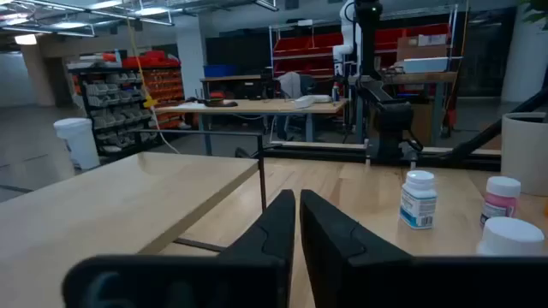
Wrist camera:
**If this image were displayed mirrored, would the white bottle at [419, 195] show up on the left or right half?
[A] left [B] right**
[A] left

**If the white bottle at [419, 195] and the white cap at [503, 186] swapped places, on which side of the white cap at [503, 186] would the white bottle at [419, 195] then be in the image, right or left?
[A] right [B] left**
[A] right

